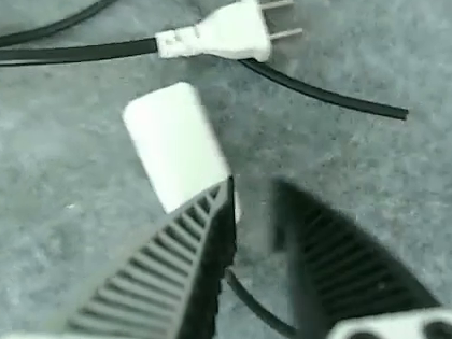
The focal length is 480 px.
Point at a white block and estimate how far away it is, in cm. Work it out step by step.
Location: (174, 142)
Edge pixels: (141, 160), (212, 130)
Apparent span = √((212 - 141)² + (160 - 130)²) = 77 px
Actual span ≈ 2.7 cm
Depth = focal length · actual span / apparent span = 480 · 2.7 / 77 = 16.8 cm
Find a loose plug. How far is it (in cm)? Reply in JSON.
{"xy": [229, 31], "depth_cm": 17.7}
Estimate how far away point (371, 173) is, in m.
0.19
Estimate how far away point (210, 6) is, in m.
0.19
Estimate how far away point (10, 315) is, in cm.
16.6
